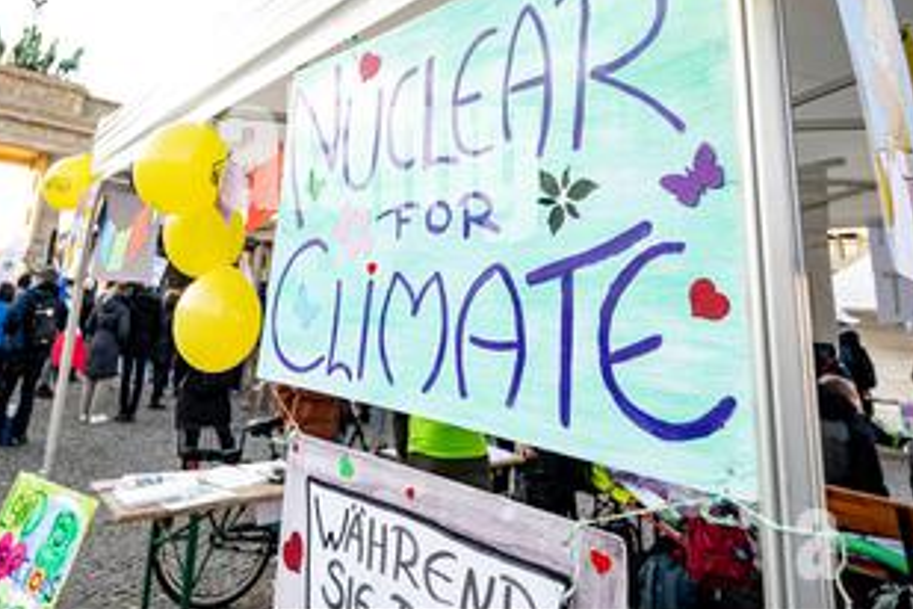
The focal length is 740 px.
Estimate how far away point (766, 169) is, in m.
1.440
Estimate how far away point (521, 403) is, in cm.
176.8
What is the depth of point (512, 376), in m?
1.801
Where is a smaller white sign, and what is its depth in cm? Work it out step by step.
Position in the image: (429, 545)
Endpoints: (282, 521), (624, 577)
Span in the image = sqrt((624 - 282)^2 + (577 - 521)^2) = 347 px
True span: about 87.9 cm
Distance = focal length * true span / span in the image = 740 * 87.9 / 347 = 187.5 cm
